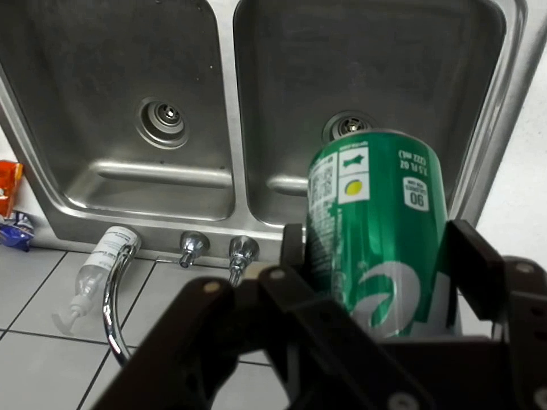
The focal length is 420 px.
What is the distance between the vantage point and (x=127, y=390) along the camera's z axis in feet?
0.273

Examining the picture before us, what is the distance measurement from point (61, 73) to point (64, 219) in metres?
0.287

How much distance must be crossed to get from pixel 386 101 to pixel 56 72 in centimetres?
60.4

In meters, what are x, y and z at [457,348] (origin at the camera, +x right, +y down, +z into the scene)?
(0.041, 0.032, 0.091)

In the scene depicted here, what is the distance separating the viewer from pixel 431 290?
13.2 centimetres

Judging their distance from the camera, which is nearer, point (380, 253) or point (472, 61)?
point (380, 253)

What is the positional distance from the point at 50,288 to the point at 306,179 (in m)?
0.559

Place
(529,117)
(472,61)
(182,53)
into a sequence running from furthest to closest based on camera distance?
(182,53) → (472,61) → (529,117)

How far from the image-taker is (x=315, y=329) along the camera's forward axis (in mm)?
89

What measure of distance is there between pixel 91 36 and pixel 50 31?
67 mm

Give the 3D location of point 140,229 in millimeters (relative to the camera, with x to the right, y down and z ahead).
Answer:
(-267, 50, 858)

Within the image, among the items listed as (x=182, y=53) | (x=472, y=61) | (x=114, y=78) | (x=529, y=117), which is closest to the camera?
(x=529, y=117)

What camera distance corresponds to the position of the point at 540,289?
10.6cm

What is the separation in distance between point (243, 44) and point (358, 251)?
1.778 ft

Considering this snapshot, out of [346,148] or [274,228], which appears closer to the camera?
[346,148]

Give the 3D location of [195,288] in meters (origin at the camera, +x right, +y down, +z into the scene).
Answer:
(-0.022, 0.023, 0.117)

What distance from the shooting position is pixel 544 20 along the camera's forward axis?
488 mm

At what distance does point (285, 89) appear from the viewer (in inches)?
29.21

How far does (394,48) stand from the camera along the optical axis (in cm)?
66.6

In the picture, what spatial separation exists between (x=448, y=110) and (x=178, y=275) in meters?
0.618

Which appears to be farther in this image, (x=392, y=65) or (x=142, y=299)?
(x=142, y=299)

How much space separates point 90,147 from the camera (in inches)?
35.22

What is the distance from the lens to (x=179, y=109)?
0.828 m
